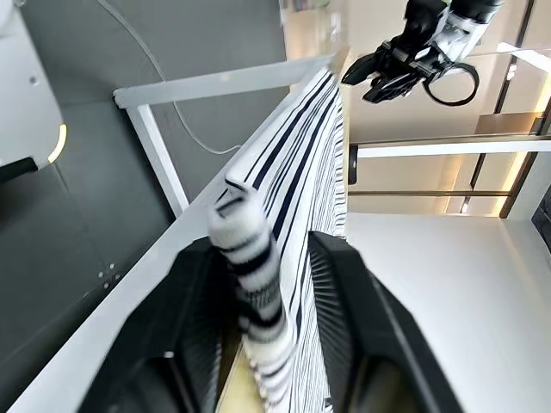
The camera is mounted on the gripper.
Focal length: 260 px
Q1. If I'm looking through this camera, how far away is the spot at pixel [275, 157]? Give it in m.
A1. approx. 0.133 metres

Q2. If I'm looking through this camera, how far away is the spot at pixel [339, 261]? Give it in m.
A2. approx. 0.066 metres

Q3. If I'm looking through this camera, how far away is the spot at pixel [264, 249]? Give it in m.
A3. approx. 0.073 metres

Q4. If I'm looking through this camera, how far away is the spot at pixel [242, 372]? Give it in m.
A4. approx. 0.079 metres

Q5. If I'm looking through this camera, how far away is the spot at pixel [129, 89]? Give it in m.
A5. approx. 0.825 metres

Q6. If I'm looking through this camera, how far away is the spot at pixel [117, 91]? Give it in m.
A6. approx. 0.849 metres

